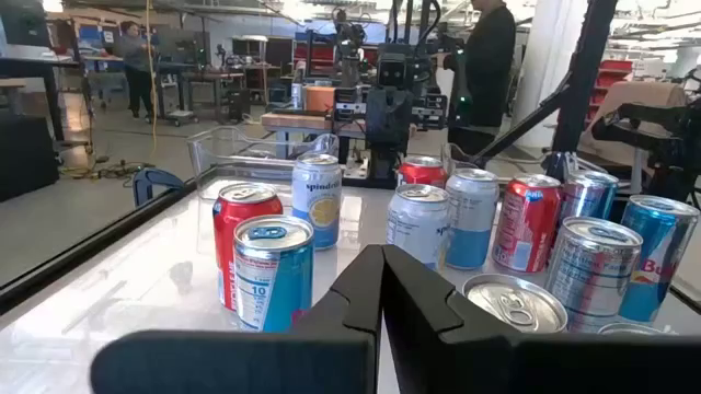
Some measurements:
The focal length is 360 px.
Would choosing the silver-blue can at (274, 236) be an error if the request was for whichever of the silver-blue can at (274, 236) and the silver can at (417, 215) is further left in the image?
no
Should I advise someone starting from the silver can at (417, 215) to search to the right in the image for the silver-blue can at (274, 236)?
no
